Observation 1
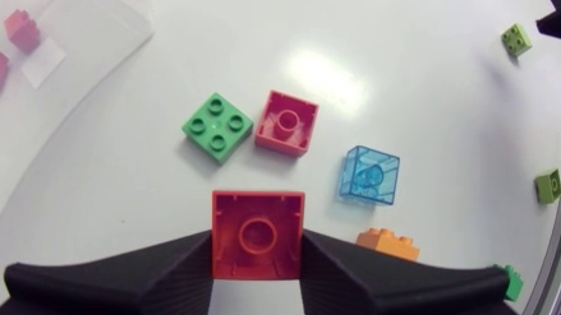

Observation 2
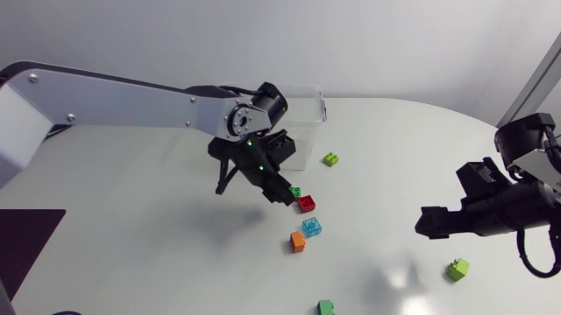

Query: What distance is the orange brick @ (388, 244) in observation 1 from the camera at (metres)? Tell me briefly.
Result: 0.151 metres, roughly.
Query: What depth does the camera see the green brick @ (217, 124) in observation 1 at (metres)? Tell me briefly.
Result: 0.170 metres, roughly.
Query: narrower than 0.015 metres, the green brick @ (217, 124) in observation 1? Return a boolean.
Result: false
